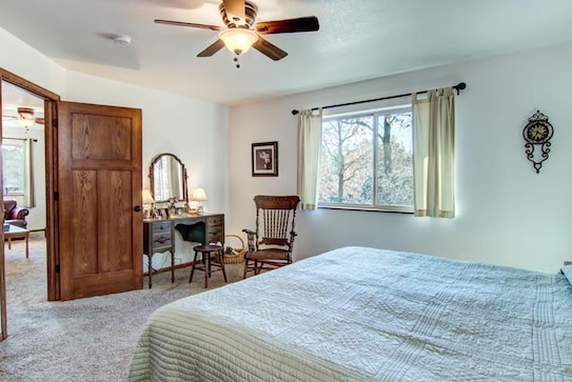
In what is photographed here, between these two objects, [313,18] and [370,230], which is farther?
[370,230]

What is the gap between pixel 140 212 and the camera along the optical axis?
3856 mm

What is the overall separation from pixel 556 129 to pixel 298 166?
266 cm

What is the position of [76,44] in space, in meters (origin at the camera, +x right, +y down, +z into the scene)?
(-1.86, -1.30, 2.87)

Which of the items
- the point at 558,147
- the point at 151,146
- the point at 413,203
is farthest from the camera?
the point at 151,146

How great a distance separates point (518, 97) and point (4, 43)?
448 centimetres

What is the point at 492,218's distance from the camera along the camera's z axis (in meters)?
3.32

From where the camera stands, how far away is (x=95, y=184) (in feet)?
11.7

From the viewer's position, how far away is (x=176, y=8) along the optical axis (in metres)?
2.28

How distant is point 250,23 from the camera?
7.33 ft

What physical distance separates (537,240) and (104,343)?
3.78 meters

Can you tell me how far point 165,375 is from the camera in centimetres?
132

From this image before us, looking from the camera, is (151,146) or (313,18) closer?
(313,18)

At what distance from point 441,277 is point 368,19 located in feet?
6.14

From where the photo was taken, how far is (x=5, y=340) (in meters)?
2.56

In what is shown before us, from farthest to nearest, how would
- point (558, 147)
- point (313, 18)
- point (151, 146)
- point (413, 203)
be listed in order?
point (151, 146), point (413, 203), point (558, 147), point (313, 18)

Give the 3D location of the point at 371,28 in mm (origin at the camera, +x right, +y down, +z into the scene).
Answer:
(666, -1277, 2657)

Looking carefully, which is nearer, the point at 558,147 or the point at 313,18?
the point at 313,18

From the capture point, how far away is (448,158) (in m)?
3.45

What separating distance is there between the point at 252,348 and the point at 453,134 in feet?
10.2

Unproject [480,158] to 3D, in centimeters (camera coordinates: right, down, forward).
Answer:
(190, -32, 336)

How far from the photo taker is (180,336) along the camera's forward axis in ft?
4.35

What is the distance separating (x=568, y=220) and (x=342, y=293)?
2.51m
